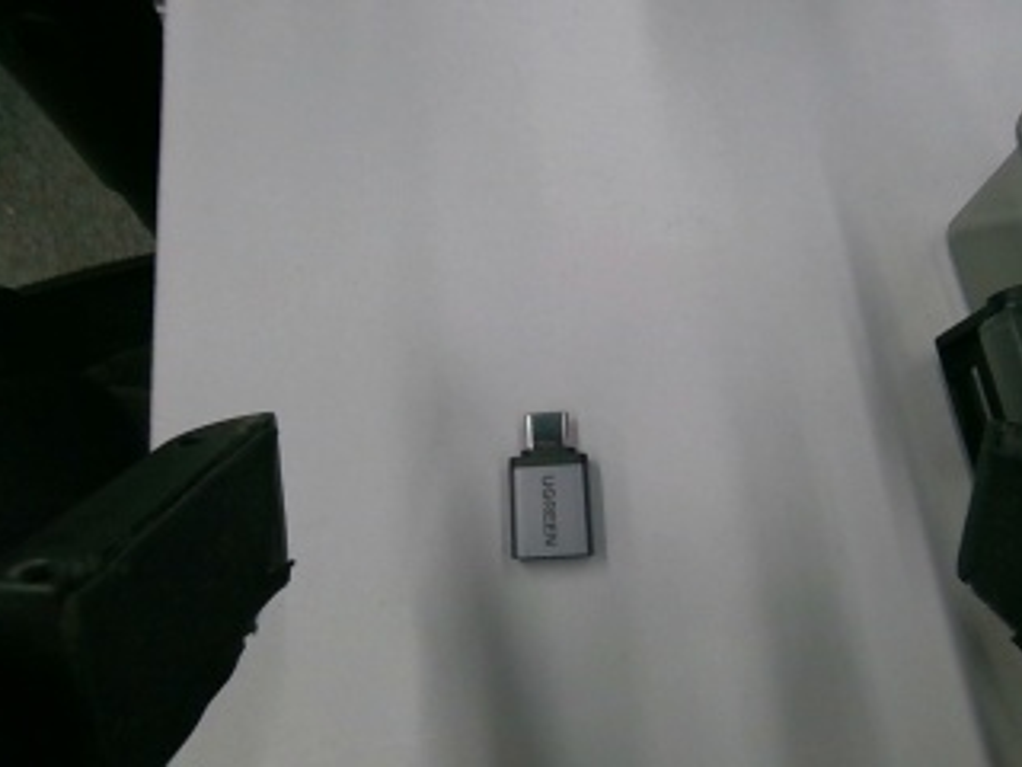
The small grey USB-C adapter measures 0.013 m across.
In camera coordinates, the small grey USB-C adapter has a depth of 0.125 m.
Measured along its longest side, the small grey USB-C adapter is about 0.026 m.
